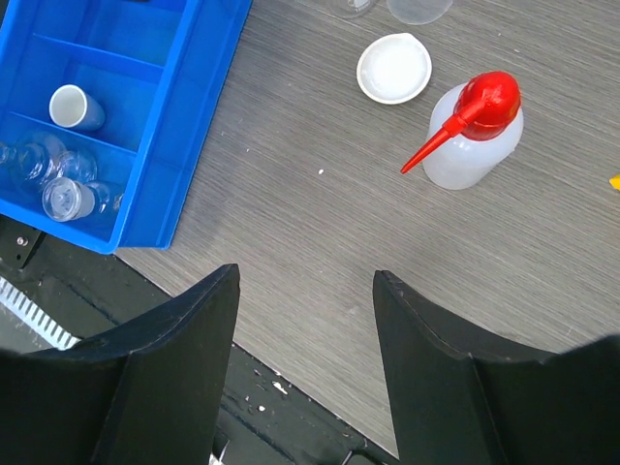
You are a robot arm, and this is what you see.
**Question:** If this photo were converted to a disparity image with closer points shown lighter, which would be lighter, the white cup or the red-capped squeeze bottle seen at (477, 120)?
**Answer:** The red-capped squeeze bottle

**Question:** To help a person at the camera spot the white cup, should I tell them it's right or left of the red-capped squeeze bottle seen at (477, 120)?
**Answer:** Left

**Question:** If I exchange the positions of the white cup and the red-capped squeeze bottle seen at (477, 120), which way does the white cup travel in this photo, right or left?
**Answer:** Right

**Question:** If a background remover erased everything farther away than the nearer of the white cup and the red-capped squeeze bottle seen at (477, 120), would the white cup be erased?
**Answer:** Yes

